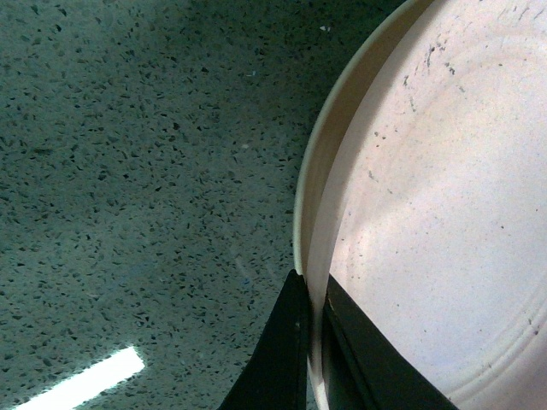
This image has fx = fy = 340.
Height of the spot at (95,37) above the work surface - 0.0 cm
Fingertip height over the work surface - 6.4 cm
